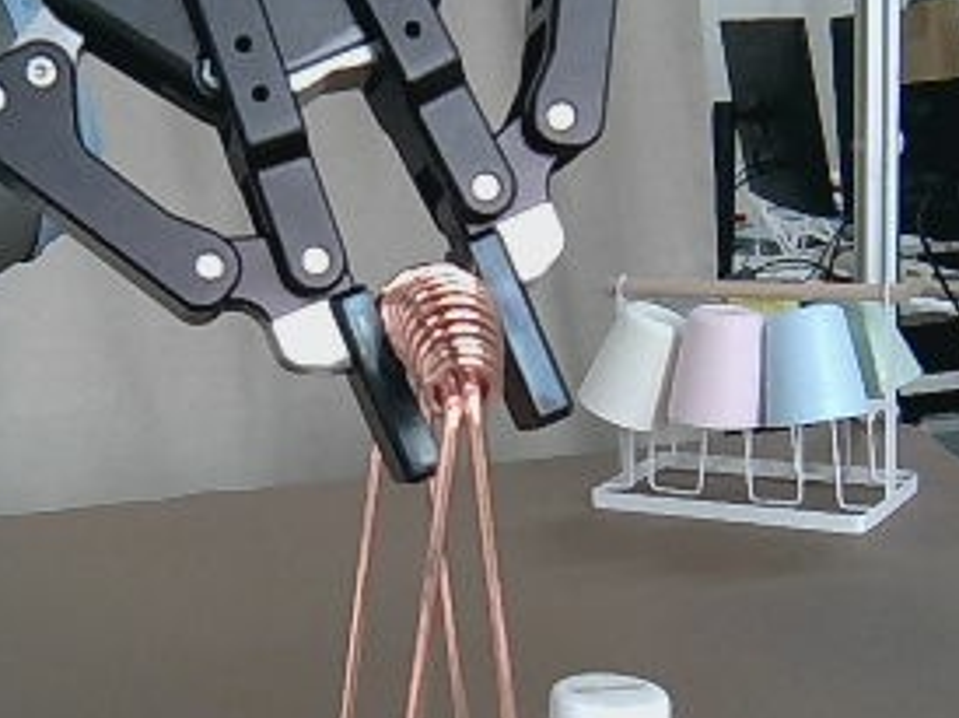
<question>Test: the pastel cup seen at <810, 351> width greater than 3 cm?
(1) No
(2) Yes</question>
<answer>2</answer>
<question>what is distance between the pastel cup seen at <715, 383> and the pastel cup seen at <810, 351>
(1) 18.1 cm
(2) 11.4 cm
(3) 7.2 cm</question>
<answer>3</answer>
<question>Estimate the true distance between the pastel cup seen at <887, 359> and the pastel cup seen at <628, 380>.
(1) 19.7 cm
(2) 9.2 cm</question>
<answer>1</answer>
